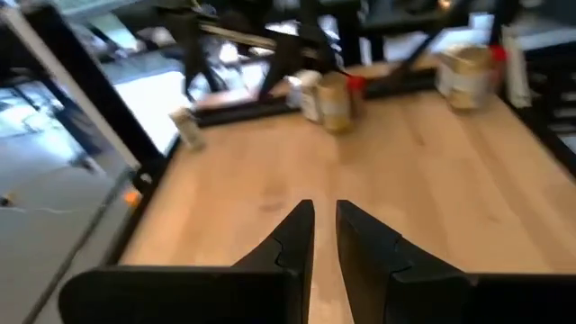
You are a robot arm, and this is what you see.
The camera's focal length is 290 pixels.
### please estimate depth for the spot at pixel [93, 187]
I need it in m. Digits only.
2.37

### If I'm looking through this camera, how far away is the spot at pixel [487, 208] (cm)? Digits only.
41

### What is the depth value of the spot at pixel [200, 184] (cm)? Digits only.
60

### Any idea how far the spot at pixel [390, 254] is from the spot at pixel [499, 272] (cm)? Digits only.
37

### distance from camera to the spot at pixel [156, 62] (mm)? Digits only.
3388

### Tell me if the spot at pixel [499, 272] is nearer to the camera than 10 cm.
No.

